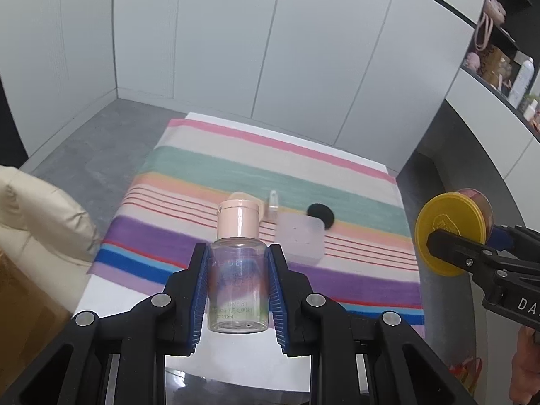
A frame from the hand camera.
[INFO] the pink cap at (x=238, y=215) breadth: 1.9 centimeters
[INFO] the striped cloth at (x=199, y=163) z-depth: 50.0 centimeters
